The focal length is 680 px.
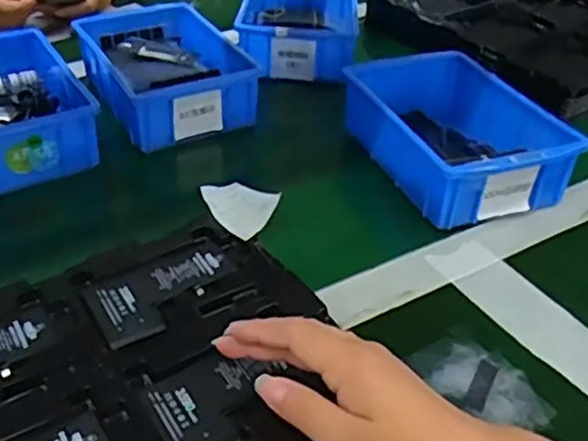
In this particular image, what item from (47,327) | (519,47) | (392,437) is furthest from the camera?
(519,47)

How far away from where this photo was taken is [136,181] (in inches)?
25.30

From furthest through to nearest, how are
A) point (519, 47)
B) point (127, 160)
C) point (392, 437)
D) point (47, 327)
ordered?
point (519, 47), point (127, 160), point (47, 327), point (392, 437)

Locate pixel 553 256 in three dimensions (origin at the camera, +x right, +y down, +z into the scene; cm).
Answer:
(19.4, 2.7, 51.8)

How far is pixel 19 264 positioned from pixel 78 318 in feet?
0.66

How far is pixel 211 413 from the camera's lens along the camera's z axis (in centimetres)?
38.6

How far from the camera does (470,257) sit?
1.720 ft

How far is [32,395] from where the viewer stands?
39.0cm

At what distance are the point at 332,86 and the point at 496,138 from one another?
0.660 feet

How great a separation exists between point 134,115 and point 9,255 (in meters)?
0.17

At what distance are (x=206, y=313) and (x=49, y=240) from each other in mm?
243

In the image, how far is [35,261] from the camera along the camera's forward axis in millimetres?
616

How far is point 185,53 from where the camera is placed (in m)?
0.73

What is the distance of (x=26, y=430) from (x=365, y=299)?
9.16 inches

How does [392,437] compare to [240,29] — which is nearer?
[392,437]

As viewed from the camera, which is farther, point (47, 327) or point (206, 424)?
point (47, 327)

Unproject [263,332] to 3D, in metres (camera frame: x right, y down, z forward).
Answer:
(-0.016, 0.059, 0.365)

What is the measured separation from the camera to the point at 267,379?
0.35 m

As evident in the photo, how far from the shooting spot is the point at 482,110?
0.66 meters

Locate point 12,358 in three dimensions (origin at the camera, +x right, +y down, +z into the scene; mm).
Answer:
(-170, 83, 412)

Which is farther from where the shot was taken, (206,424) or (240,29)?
(240,29)

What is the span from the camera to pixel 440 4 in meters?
0.92

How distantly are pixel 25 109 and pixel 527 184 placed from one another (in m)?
0.47
